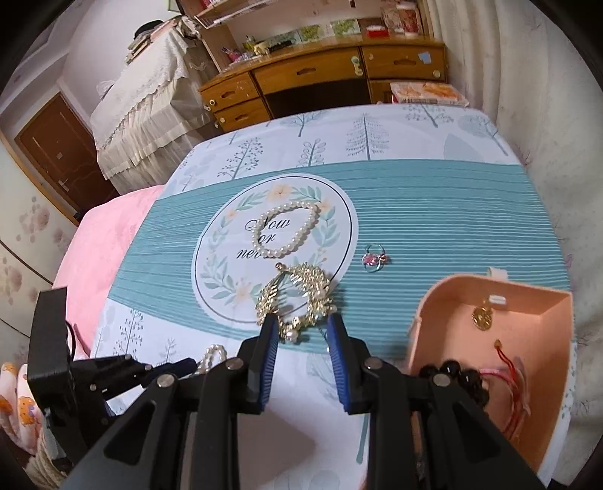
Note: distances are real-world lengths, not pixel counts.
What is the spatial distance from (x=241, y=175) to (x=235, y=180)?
1.2 centimetres

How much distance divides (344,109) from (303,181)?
0.693 feet

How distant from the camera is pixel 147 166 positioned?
52.20 inches

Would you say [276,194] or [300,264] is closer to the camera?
[300,264]

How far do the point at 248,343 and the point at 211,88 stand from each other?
1284mm

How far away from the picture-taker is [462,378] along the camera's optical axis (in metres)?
0.106

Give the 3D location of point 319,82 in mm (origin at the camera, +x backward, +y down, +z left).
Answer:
(-778, -762, -70)

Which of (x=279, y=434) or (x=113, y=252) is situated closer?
(x=279, y=434)

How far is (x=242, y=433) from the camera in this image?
0.496 ft

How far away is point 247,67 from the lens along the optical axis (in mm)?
767

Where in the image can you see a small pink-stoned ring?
[373, 258]

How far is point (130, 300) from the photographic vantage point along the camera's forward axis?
28.5 centimetres

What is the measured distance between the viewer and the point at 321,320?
0.185 meters

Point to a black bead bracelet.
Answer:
(459,377)

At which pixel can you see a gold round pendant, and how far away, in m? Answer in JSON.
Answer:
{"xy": [482, 318], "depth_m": 0.135}

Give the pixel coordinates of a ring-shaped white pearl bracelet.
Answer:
[288,234]

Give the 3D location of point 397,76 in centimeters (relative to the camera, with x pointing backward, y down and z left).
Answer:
(-64.5, -73.3, -37.9)

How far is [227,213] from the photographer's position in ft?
0.979

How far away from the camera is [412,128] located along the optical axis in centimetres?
27.9

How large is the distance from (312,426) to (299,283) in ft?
0.412

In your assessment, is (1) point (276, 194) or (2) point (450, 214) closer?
(2) point (450, 214)

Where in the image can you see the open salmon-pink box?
(527,302)
